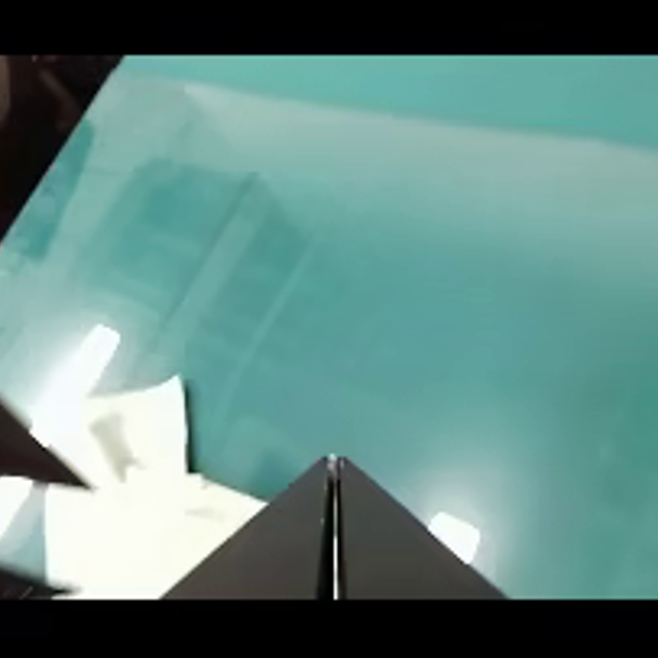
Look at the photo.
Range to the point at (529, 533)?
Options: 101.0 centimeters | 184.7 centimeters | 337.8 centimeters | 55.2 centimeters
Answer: 55.2 centimeters
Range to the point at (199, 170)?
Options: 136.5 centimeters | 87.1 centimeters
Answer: 87.1 centimeters
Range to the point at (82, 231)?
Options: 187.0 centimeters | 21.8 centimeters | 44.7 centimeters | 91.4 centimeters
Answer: 91.4 centimeters
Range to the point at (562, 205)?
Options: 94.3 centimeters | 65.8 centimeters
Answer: 65.8 centimeters
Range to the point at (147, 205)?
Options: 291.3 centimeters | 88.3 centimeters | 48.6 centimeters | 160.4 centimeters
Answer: 88.3 centimeters
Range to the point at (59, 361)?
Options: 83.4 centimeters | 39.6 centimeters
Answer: 83.4 centimeters
